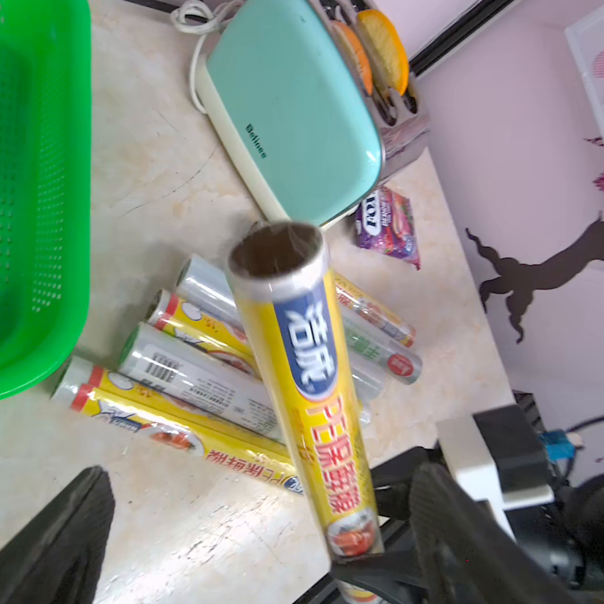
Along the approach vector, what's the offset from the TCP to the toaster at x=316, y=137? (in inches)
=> 15.1 in.
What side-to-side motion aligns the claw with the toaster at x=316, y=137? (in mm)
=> Right by 66 mm.
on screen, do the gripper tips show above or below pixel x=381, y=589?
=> Above.
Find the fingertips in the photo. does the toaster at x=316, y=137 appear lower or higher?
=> Higher.
